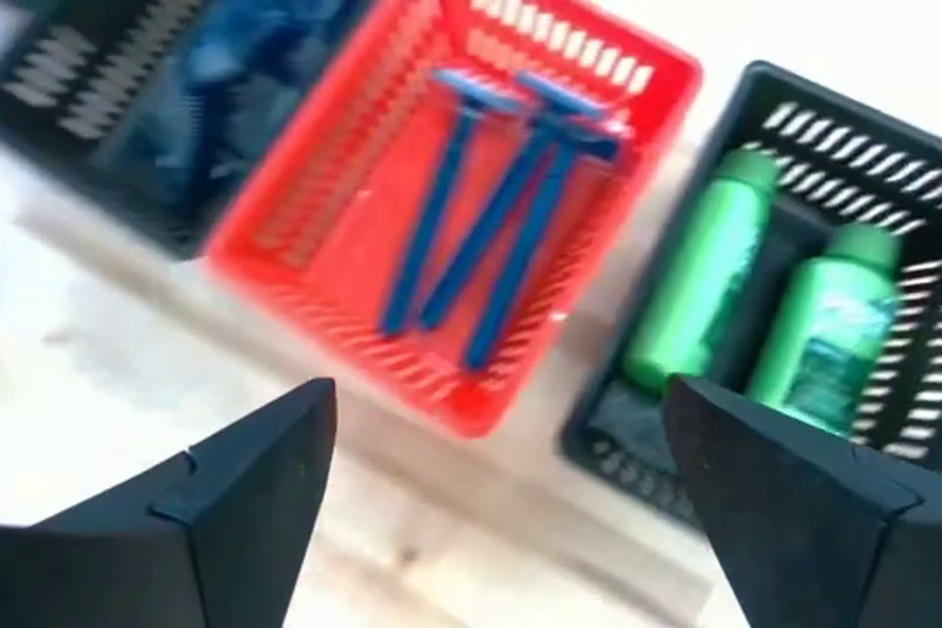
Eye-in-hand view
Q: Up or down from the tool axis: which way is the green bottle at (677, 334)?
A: down
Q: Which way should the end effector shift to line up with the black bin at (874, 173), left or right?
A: right
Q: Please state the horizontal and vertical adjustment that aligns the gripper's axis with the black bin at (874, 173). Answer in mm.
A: 145 mm to the right / 30 mm up
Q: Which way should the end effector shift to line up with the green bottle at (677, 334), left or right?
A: right
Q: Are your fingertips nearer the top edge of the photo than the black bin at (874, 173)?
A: no
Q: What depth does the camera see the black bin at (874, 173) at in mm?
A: 211 mm
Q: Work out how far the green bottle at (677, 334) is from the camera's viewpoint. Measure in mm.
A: 198 mm
